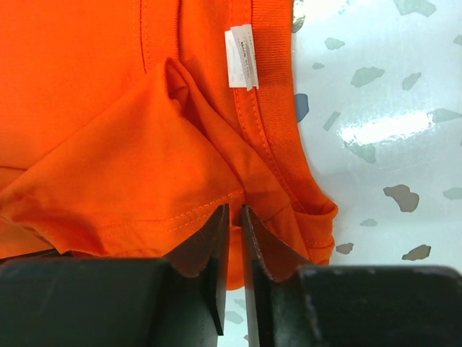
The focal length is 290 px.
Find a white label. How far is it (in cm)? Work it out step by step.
Location: (242, 76)
Edge pixels: (237, 27), (244, 86)
Size in pixels = √((244 - 237)² + (86 - 27)²) = 59 px
Actual size ≈ 2.5 cm
Distance from the camera = focal length · actual size / size in pixels = 290 · 2.5 / 59 = 12.3 cm
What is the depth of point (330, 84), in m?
0.14
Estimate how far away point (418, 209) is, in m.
0.15
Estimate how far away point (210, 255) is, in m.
0.08
